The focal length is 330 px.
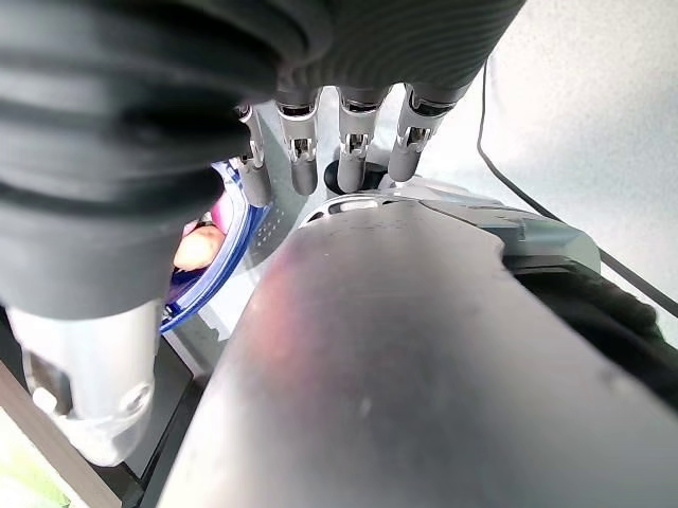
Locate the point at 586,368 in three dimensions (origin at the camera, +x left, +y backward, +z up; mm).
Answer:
(-61, -78, -23)

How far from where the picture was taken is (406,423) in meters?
0.07

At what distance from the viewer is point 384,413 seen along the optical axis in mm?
72

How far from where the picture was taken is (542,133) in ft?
2.02

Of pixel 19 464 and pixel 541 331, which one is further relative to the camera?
pixel 19 464

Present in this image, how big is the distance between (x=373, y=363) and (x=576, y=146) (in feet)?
2.41

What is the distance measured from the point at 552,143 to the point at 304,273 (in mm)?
697

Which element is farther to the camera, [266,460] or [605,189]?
[605,189]

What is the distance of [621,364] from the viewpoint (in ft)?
0.26

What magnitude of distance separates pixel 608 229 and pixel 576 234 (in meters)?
0.68

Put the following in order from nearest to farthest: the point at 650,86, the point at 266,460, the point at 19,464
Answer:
1. the point at 266,460
2. the point at 19,464
3. the point at 650,86

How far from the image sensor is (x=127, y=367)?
77 millimetres

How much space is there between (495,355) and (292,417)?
5.0 cm

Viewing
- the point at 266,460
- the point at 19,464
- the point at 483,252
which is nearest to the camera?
the point at 266,460

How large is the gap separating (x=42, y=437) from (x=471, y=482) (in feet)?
1.39

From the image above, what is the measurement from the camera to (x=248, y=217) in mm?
359

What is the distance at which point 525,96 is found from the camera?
1.975ft

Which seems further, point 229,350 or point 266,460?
point 229,350

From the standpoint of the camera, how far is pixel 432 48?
7.0cm

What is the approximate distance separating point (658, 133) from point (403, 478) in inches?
31.43

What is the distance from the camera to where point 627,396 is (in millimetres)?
72

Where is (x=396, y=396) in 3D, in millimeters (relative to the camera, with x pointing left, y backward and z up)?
(-17, -75, -28)

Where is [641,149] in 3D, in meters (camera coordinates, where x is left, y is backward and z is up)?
(-0.555, -0.583, 0.210)
